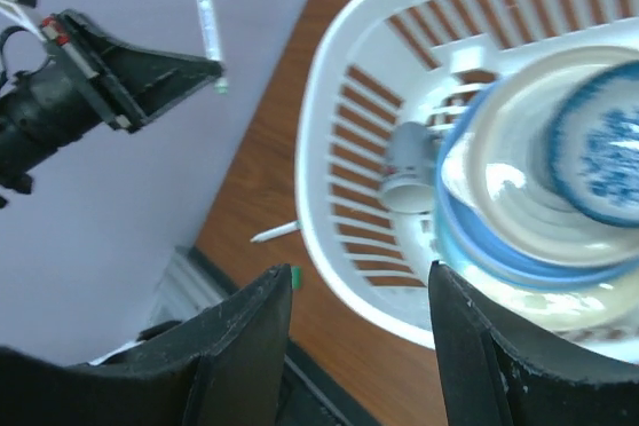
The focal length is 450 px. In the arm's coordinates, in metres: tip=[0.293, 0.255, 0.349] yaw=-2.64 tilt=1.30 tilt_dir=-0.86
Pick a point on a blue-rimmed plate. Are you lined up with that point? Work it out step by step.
Blue-rimmed plate: at (634, 136)
Spot straight below the gripper: (585, 340)
Gap right in the picture ≈ 0.073 m
Gap up in the picture ≈ 0.142 m
Picture right, in the arm's axes = (cos(yaw), sin(yaw)) = (cos(-2.64), sin(-2.64)) = (-0.877, -0.481)
Picture up, in the arm's axes = (-sin(yaw), cos(yaw)) = (0.481, -0.877)
Move = gap right * picture right + gap up * picture up = 0.073 * (-0.877, -0.481) + 0.142 * (0.481, -0.877) = (0.004, -0.160) m
New position = tip + move = (0.293, 0.255) + (0.004, -0.160) = (0.297, 0.095) m
Distance to move = sqrt(0.004^2 + (-0.160)^2) = 0.160 m
Lined up (within 0.02 m)? 0.160 >= 0.02, so no
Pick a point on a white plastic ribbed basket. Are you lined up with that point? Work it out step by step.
White plastic ribbed basket: at (454, 22)
Spot straight below the gripper: (585, 340)
Gap right in the picture ≈ -0.052 m
Gap up in the picture ≈ 0.302 m
Picture right, in the arm's axes = (cos(yaw), sin(yaw)) = (cos(-2.64), sin(-2.64)) = (-0.877, -0.481)
Picture up, in the arm's axes = (-sin(yaw), cos(yaw)) = (0.481, -0.877)
Move = gap right * picture right + gap up * picture up = -0.052 * (-0.877, -0.481) + 0.302 * (0.481, -0.877) = (0.191, -0.240) m
New position = tip + move = (0.293, 0.255) + (0.191, -0.240) = (0.484, 0.015) m
Distance to move = sqrt(0.191^2 + (-0.240)^2) = 0.307 m
Lined up (within 0.02 m)? 0.307 >= 0.02, so no
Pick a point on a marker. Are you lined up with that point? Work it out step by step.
Marker: at (212, 36)
Spot straight below the gripper: (585, 340)
Gap right in the picture ≈ -0.207 m
Gap up in the picture ≈ 0.252 m
Picture right, in the arm's axes = (cos(yaw), sin(yaw)) = (cos(-2.64), sin(-2.64)) = (-0.877, -0.481)
Picture up, in the arm's axes = (-sin(yaw), cos(yaw)) = (0.481, -0.877)
Move = gap right * picture right + gap up * picture up = -0.207 * (-0.877, -0.481) + 0.252 * (0.481, -0.877) = (0.303, -0.121) m
New position = tip + move = (0.293, 0.255) + (0.303, -0.121) = (0.596, 0.134) m
Distance to move = sqrt(0.303^2 + (-0.121)^2) = 0.326 m
Lined up (within 0.02 m)? 0.326 >= 0.02, so no
